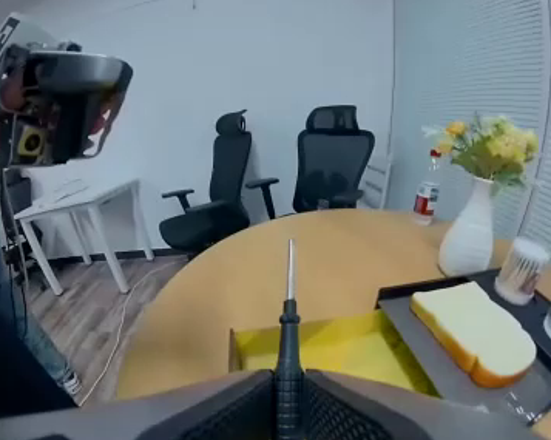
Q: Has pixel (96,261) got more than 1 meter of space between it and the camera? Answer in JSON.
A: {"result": true}
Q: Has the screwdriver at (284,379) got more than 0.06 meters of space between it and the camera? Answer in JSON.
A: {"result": true}
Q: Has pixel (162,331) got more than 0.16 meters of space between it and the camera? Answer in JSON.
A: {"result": true}
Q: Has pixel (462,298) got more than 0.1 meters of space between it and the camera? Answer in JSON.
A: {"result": true}
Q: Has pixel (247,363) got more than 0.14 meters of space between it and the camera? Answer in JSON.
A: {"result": true}
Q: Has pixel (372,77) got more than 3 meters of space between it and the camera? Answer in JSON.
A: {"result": false}
